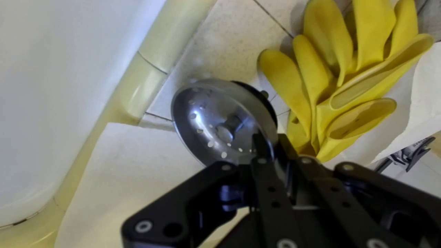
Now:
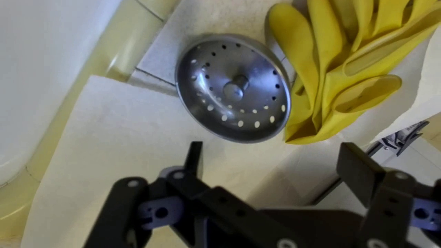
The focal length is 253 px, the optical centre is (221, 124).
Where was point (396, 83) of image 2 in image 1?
[391, 105]
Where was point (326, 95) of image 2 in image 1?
[319, 124]
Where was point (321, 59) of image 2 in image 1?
[310, 94]
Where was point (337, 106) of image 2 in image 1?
[332, 132]
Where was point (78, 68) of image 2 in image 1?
[97, 113]
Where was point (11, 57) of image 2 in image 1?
[43, 109]
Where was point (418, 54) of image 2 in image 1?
[407, 80]
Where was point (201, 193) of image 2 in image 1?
on the gripper
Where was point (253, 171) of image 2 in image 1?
hidden
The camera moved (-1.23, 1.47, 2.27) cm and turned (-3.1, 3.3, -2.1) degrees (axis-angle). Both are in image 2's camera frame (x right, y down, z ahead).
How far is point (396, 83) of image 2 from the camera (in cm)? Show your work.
In image 1: (391, 105)
Lens distortion: small
With the camera's turn undone = (391, 105) rotated by (3.1, -3.3, 2.1) degrees = (372, 98)
Parallax in x = 372 - 396 = -24 px
Pixels from centre = 372 - 221 = 151 px
Depth = (focal length · move right - pixels from centre · move ahead) / parallax = (253 · (-1.23) - 151 · 2.27) / (-24) = (-311.19 - 342.77) / (-24) = -653.96 / (-24) = 27.2 cm
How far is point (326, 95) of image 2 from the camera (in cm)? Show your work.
In image 1: (319, 124)
Lens distortion: small
With the camera's turn undone = (319, 124) rotated by (3.1, -3.3, 2.1) degrees = (303, 114)
Parallax in x = 303 - 326 = -23 px
Pixels from centre = 303 - 221 = 82 px
Depth = (focal length · move right - pixels from centre · move ahead) / parallax = (253 · (-1.23) - 82 · 2.27) / (-23) = (-311.19 - 186.14) / (-23) = -497.33 / (-23) = 21.6 cm
